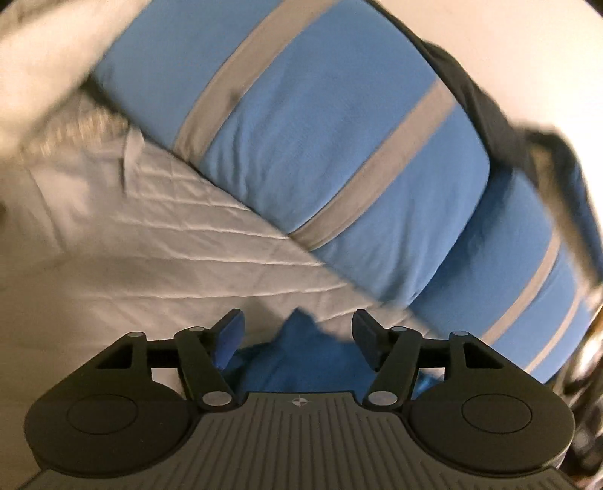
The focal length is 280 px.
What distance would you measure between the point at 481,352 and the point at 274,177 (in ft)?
0.945

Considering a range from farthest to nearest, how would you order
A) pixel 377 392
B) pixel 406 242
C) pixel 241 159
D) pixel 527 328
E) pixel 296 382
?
pixel 527 328
pixel 406 242
pixel 241 159
pixel 296 382
pixel 377 392

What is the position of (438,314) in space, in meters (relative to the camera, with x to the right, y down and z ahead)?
(0.234, 0.105, 0.420)

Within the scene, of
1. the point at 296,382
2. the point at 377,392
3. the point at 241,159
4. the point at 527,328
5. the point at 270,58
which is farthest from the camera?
the point at 527,328

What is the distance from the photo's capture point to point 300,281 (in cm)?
34.7

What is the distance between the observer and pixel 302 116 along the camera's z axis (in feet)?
0.936

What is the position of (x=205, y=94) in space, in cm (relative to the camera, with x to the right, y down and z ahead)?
(-10.4, -17.5, 26.3)

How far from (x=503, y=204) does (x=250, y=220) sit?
1.278ft

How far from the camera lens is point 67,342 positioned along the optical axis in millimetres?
139

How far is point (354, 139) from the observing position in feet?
0.985

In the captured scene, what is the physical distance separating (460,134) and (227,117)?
309 mm

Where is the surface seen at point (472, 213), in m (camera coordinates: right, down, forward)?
(0.273, -0.060, 0.379)

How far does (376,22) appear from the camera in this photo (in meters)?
0.255

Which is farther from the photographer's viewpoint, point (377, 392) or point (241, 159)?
point (241, 159)

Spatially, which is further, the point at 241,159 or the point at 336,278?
the point at 336,278

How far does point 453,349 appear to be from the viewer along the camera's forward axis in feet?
0.259

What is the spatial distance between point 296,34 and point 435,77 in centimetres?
19.2

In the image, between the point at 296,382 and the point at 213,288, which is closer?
the point at 296,382

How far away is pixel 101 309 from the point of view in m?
0.174

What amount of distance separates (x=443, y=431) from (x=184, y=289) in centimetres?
23.6

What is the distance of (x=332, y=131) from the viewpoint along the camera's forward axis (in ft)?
0.967

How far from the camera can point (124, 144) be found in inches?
10.58

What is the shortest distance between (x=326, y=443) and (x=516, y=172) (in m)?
0.501
